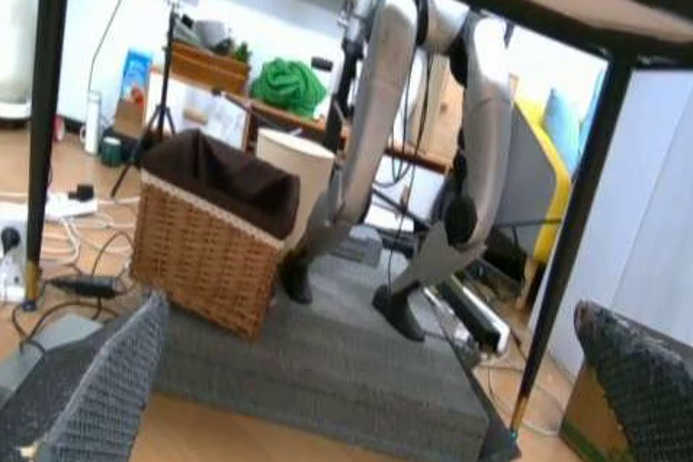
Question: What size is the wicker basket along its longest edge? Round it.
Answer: I make the wicker basket about 12 inches.

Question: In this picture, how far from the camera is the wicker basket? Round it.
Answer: 39 inches.

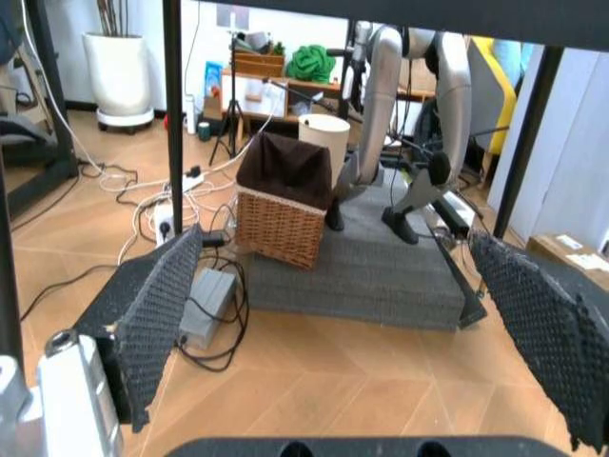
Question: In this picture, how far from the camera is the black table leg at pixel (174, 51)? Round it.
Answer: 35 inches.

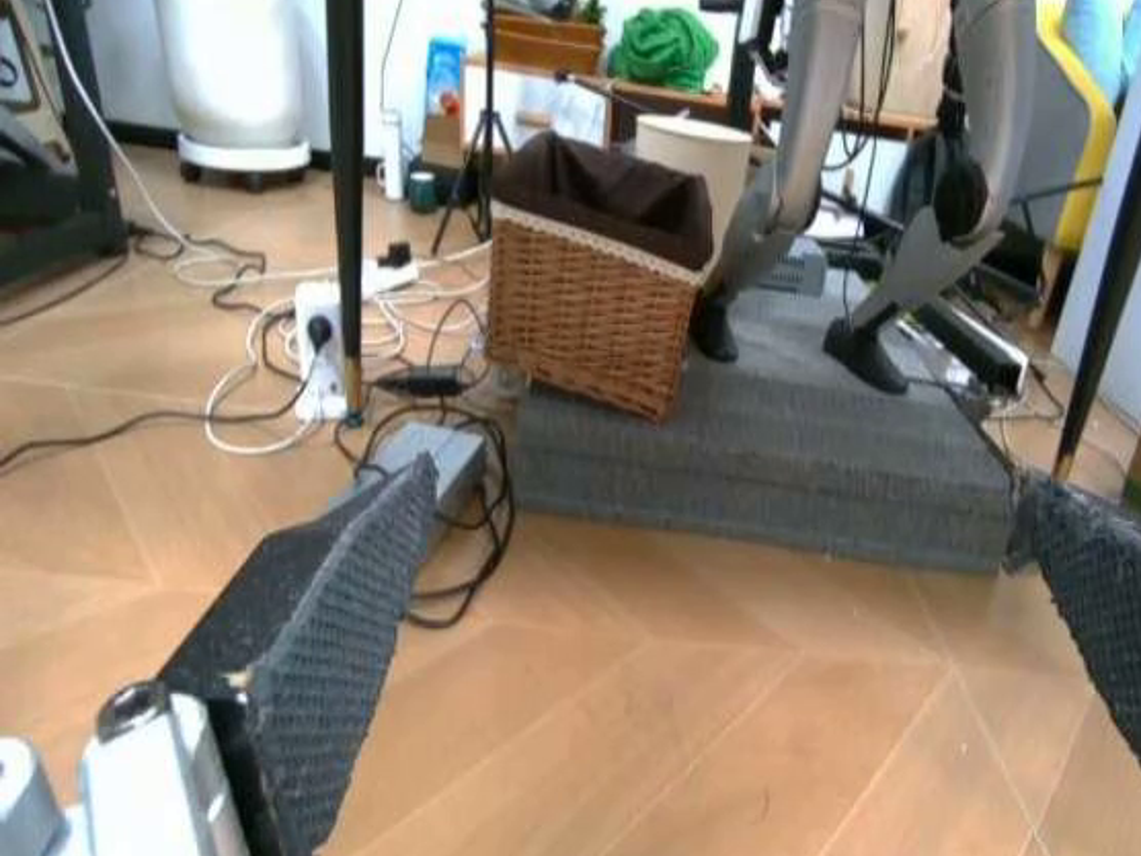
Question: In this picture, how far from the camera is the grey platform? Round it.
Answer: 39 inches.

